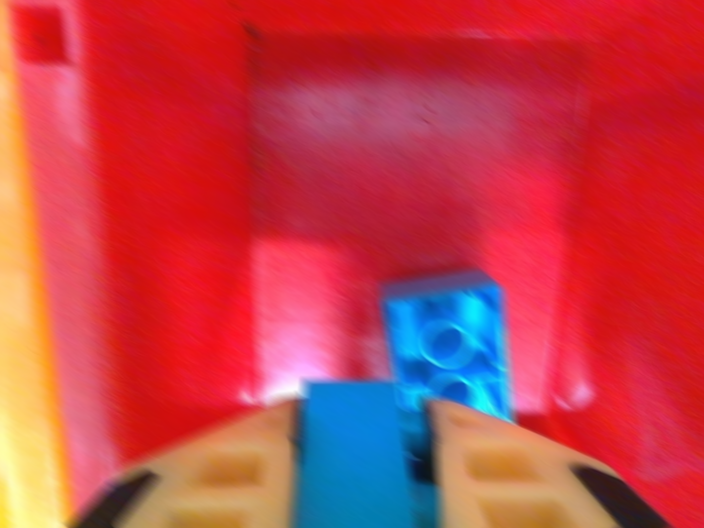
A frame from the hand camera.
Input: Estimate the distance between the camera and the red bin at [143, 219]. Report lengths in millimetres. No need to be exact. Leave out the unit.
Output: 73
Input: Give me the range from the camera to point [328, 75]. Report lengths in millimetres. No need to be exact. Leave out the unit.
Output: 124
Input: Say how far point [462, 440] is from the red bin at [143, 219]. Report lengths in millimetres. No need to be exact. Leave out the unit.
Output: 65
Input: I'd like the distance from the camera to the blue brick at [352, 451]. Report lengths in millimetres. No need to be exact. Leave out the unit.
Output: 70
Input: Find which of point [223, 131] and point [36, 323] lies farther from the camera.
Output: point [223, 131]
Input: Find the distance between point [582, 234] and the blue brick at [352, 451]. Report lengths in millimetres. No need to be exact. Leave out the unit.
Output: 96
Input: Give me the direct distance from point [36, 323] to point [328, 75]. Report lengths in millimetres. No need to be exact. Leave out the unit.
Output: 97
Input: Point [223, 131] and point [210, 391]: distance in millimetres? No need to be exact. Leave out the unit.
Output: 64
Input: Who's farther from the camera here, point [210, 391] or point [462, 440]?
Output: point [210, 391]
